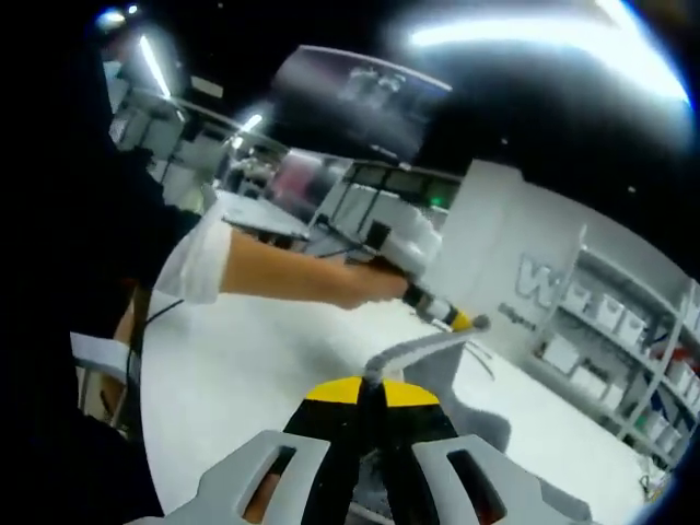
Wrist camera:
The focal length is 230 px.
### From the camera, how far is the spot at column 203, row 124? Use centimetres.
280.3 centimetres

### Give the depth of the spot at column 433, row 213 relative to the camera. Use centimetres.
371.3 centimetres

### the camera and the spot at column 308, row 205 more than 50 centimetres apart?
Yes

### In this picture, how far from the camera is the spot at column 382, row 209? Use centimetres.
447.7 centimetres

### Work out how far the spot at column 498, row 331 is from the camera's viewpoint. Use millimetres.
2317 millimetres

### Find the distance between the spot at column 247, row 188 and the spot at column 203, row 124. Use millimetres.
1657 millimetres

